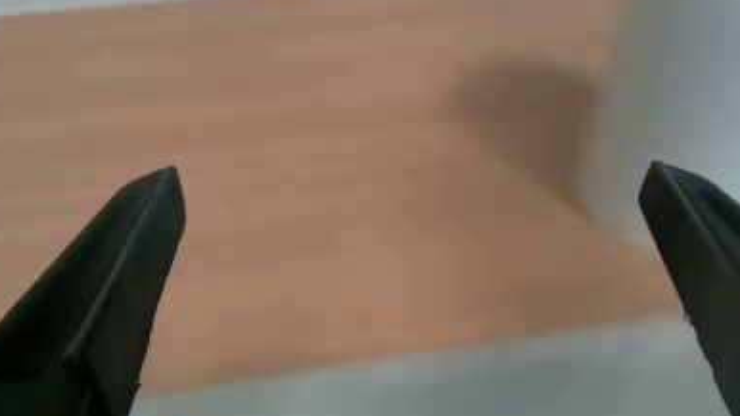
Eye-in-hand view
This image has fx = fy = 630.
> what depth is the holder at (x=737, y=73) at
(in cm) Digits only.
34.9
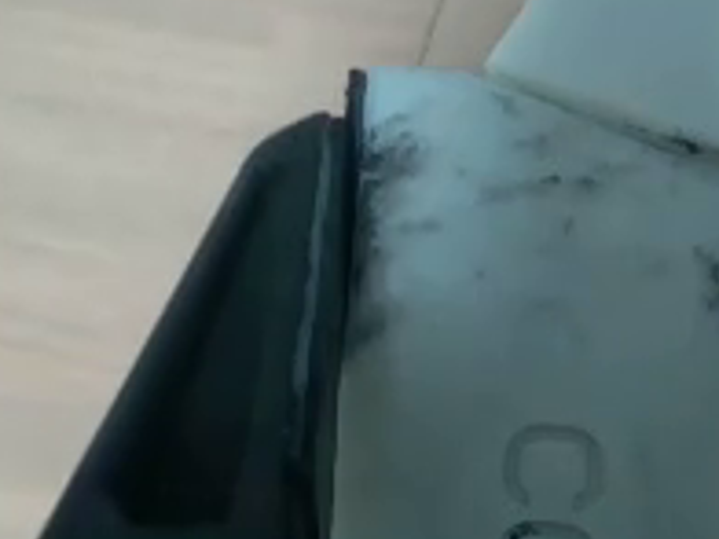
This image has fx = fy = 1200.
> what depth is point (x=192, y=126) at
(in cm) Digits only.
36.2
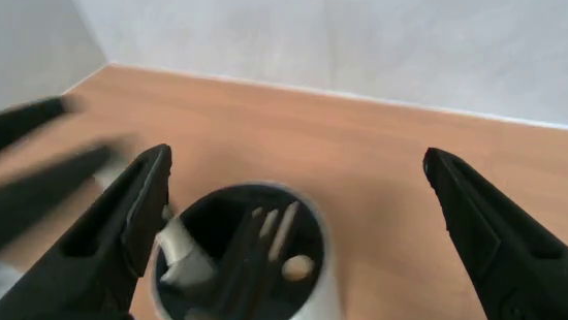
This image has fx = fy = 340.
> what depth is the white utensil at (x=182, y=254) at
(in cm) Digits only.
27.1
